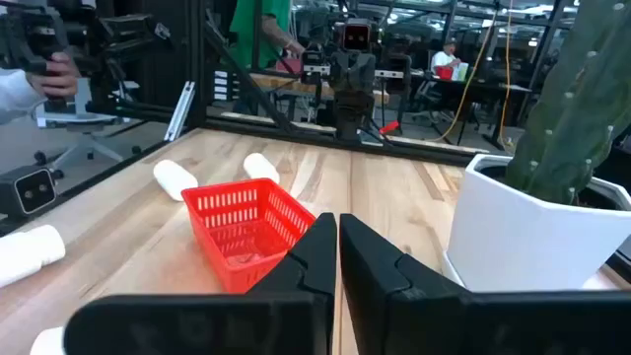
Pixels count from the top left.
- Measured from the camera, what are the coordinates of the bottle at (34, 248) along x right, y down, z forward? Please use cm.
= (-24.9, 6.5, 28.3)
